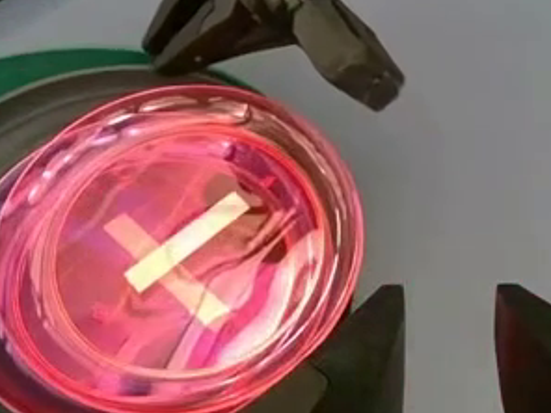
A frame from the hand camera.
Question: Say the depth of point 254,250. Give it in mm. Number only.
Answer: 276

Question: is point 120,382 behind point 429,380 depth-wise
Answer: no

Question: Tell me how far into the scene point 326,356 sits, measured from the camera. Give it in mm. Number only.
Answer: 76

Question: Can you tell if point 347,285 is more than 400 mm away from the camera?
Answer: no

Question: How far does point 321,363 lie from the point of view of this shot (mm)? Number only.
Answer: 73

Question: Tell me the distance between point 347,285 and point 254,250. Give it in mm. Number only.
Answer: 44

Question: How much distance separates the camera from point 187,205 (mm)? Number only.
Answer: 280

